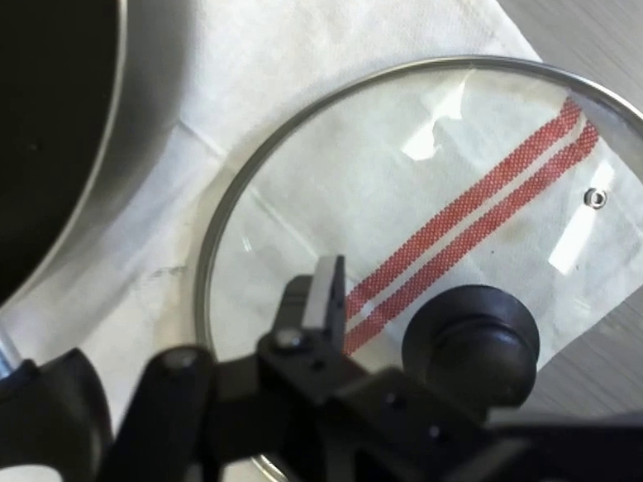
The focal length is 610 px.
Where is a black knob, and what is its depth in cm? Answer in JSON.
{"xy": [472, 336], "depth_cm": 25.1}
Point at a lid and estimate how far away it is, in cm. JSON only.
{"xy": [472, 171], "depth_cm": 27.8}
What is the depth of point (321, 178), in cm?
27.7
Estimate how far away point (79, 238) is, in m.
0.190
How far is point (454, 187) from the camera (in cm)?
28.0
